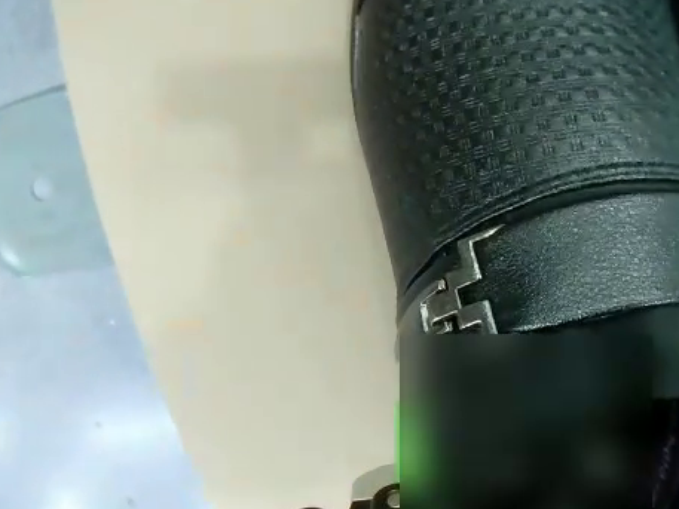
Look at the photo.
What is the distance between pixel (488, 113) and pixel (89, 307), measured point to point, in inches?

51.3

Let me check the distance from pixel (443, 115) to pixel (208, 137). Report lengths in inches.

3.6

Checking: how far is pixel (121, 303) from my camera right now, in inches?

48.2

Say the depth of pixel (208, 137). Report lengths in inches.

7.1

